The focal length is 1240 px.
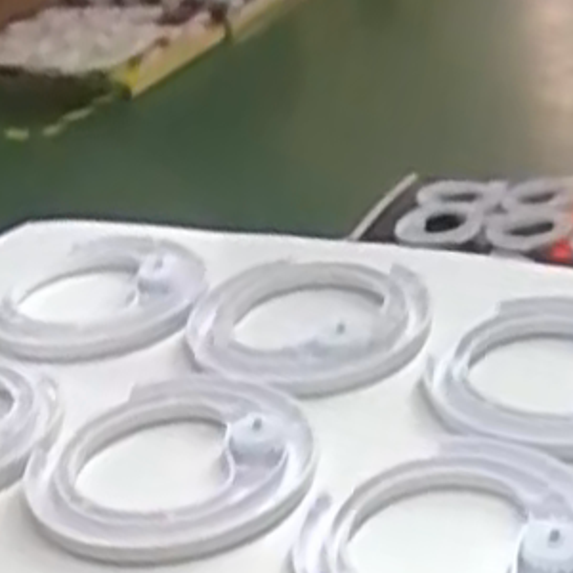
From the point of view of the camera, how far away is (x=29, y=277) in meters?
0.78

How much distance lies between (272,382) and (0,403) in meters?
0.14

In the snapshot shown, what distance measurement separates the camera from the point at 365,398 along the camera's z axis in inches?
24.02

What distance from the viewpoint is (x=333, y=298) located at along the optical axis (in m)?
0.70

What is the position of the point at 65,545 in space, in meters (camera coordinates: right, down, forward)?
(-0.096, 0.113, 0.546)

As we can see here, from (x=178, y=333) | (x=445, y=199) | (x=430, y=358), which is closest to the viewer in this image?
(x=430, y=358)

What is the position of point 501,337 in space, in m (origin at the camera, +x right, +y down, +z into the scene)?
(0.113, 0.026, 0.643)

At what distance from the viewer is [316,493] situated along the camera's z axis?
1.777 ft

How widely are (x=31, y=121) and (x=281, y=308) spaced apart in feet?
7.25

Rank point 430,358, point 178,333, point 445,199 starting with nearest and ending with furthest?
point 430,358 < point 178,333 < point 445,199

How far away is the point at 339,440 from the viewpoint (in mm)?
575

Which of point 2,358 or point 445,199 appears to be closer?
point 2,358

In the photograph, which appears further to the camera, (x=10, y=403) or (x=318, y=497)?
(x=10, y=403)

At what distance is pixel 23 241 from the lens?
0.82 meters

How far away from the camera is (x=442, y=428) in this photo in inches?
22.66

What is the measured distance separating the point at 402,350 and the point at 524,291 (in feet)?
0.29

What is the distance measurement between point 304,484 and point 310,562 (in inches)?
2.11

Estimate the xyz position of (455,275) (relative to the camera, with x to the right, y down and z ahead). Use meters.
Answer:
(0.097, -0.006, 0.708)

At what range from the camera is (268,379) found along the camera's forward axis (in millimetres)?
631

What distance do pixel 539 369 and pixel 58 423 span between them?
24.6cm

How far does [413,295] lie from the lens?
68.5 centimetres
